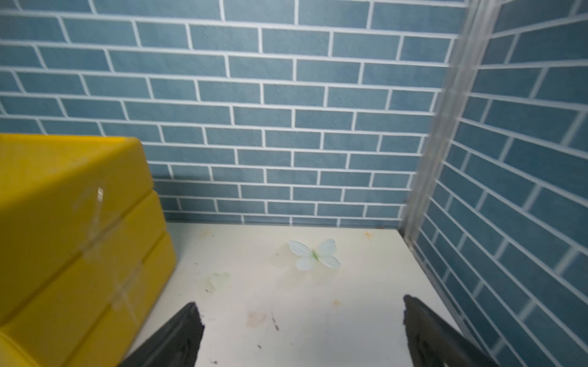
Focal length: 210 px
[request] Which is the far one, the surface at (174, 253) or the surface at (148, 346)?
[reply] It's the surface at (174, 253).
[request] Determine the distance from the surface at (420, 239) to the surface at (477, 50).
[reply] About 375 millimeters apart.
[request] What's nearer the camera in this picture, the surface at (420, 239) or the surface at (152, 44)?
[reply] The surface at (152, 44) is nearer the lens.
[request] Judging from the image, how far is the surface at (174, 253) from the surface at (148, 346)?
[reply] 355 millimeters or so.
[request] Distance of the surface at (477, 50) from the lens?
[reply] It's 358 millimeters away.
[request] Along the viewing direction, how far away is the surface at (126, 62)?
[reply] Close to 391 millimeters.
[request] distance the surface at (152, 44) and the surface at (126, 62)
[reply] They're about 64 millimeters apart.
